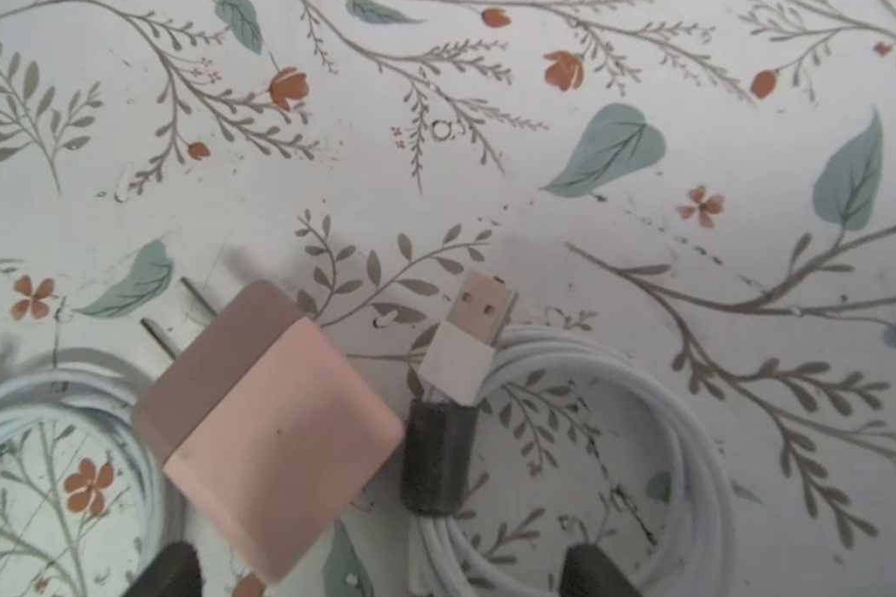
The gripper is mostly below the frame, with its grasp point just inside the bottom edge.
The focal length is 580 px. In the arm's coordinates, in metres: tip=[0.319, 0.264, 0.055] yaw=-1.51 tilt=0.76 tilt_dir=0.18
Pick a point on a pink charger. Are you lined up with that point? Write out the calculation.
Pink charger: pixel (265, 422)
Going straight down, the gripper lands at: (402, 542)
Offset right in the image ≈ -0.028 m
Offset up in the image ≈ 0.024 m
Image right, in the arm's axes = (cos(yaw), sin(yaw)) = (cos(-1.51), sin(-1.51)) = (0.061, -0.998)
Image up, in the arm's axes = (-sin(yaw), cos(yaw)) = (0.998, 0.061)
Move = offset right × image right + offset up × image up = -0.028 × (0.061, -0.998) + 0.024 × (0.998, 0.061) = (0.022, 0.029) m
New position = tip + move = (0.319, 0.264) + (0.022, 0.029) = (0.341, 0.293) m
Distance to move = √(0.022² + 0.029²) = 0.036 m
Lined up (within 0.02 m)? 0.036 ≥ 0.02, so no
